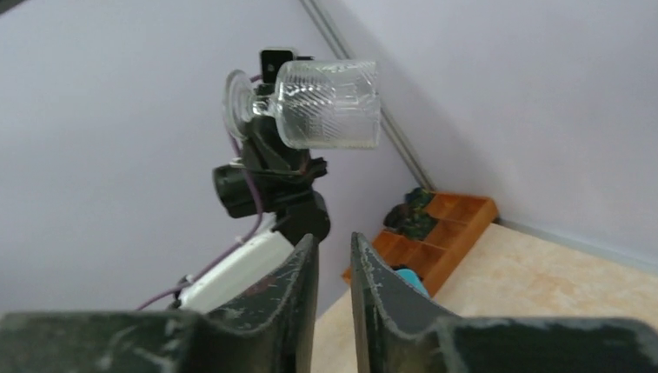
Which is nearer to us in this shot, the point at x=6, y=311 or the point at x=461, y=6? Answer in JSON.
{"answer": "point at x=461, y=6"}
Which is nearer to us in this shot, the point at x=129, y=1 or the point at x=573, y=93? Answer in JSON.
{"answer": "point at x=573, y=93"}
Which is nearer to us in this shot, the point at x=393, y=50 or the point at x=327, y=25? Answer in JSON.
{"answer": "point at x=393, y=50"}
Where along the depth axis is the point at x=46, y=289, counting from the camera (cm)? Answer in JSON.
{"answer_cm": 81.1}
